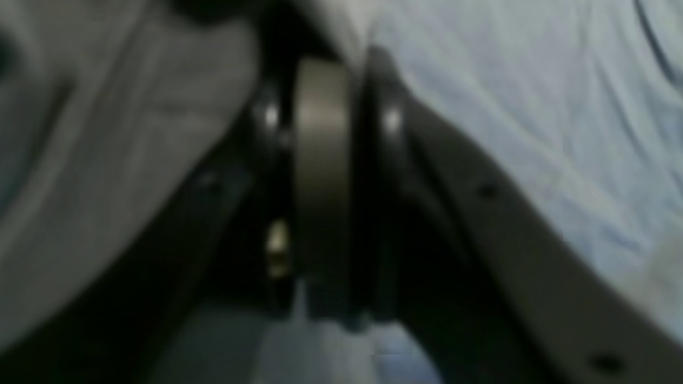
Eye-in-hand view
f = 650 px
- extra depth of the point at (471, 55) over the point at (332, 125) (centimetres): 11.5
- farther object (the point at (630, 199) | the point at (201, 282)): point at (630, 199)
- the point at (598, 263) vs the point at (506, 325) farther: point at (598, 263)
- camera range to the point at (344, 229) (centimetres): 9.8
- d(the point at (598, 263), the point at (332, 125)) (centimetres): 17.4
- distance the point at (471, 55) to the point at (201, 282) (centimetres): 16.2
